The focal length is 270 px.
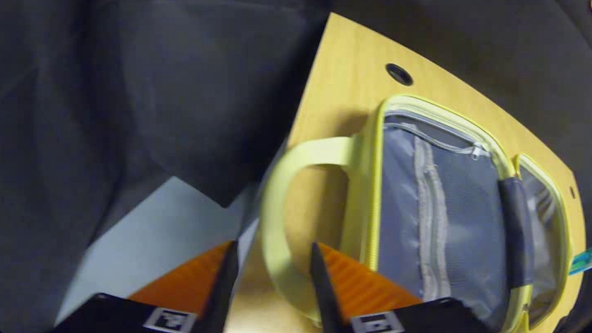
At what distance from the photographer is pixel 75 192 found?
0.46 meters

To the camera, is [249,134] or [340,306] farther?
[249,134]

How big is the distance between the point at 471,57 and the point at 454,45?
0.06 meters

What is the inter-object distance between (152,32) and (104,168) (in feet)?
1.36

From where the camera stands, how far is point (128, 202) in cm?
78.6

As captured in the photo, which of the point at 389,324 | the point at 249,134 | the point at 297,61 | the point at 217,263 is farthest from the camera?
the point at 249,134

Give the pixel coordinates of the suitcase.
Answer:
[454, 205]

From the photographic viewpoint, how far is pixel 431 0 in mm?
346

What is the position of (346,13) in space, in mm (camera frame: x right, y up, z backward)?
(108, 344, -440)

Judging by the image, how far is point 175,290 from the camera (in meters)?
0.09

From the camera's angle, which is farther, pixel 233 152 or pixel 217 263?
pixel 233 152

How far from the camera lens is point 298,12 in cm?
42.9

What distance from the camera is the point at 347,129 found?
291 mm

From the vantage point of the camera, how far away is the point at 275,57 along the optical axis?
0.50 metres

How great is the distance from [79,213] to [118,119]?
320 mm

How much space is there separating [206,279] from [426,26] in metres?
0.56

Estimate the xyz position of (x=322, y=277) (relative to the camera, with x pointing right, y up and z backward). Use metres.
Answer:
(0.013, -0.059, -0.113)

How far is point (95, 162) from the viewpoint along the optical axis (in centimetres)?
49.2
